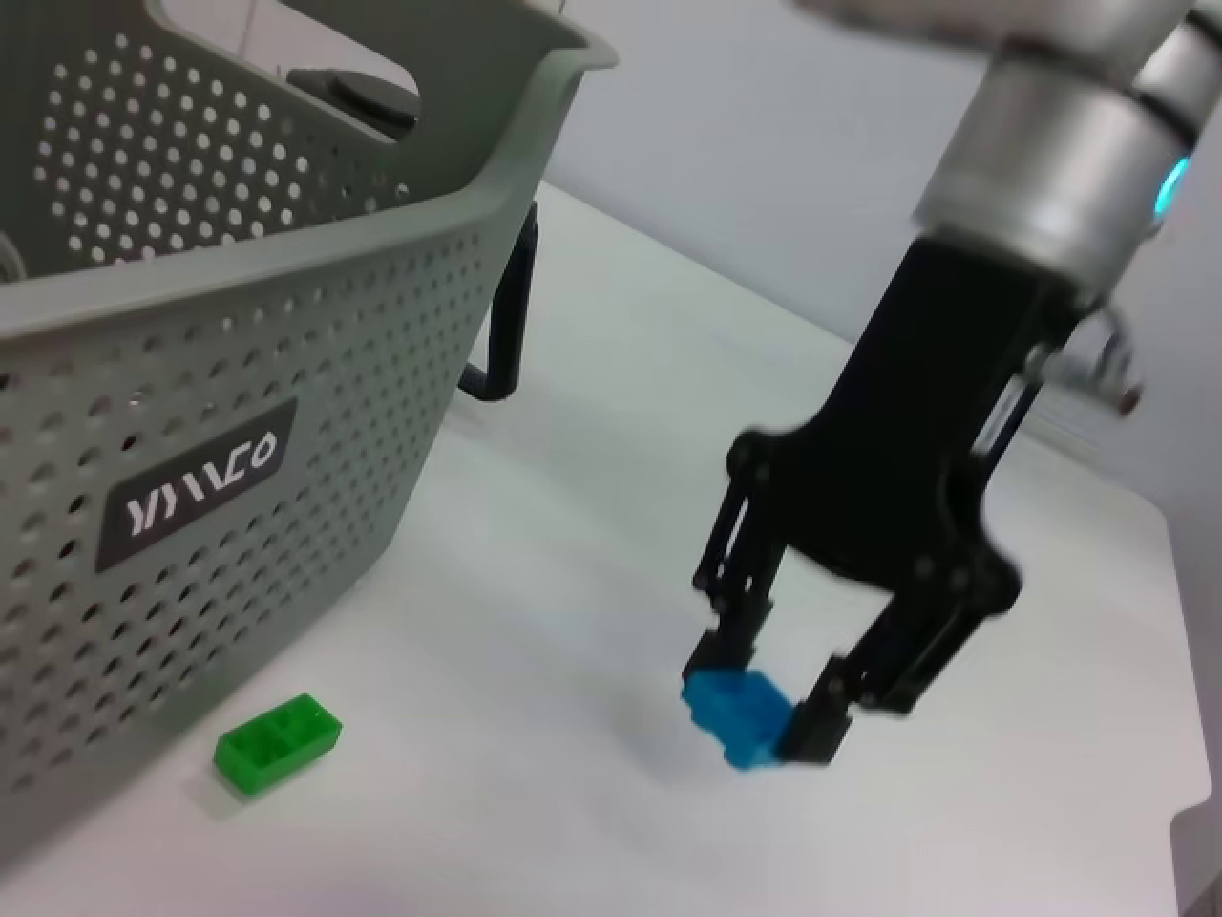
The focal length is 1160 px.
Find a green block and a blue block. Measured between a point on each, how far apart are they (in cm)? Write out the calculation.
Green block: pixel (294, 734), depth: about 32.5 cm
Blue block: pixel (739, 707), depth: about 35.5 cm
Gap in the image plane: about 12.7 cm
Depth gap = 35.5 - 32.5 = 3.0 cm
Distance = sqrt(gap in the image plane^2 + depth gap^2) = sqrt(12.7^2 + 3.0^2) = 13.0 cm
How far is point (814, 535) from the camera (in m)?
0.325
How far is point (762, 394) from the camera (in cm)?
73.3
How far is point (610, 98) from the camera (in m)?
0.934
